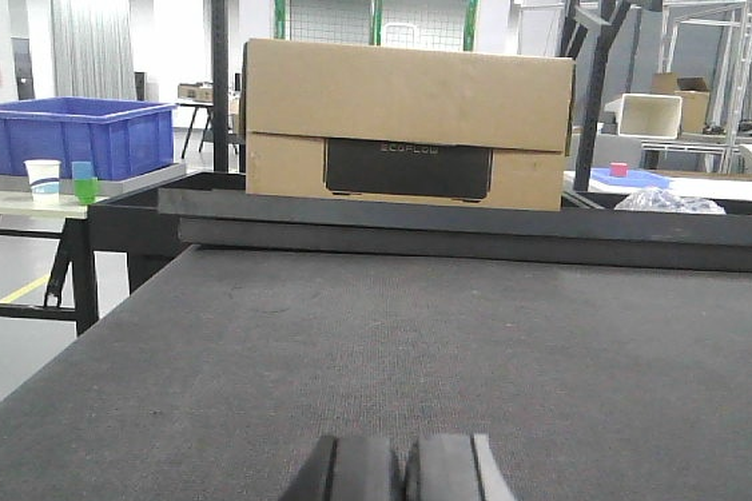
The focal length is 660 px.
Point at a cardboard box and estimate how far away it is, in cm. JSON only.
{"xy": [362, 123], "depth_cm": 92.1}
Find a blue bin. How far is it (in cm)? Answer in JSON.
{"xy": [126, 136], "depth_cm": 148.2}
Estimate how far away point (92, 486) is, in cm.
39.6
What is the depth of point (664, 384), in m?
0.580
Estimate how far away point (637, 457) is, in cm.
46.1
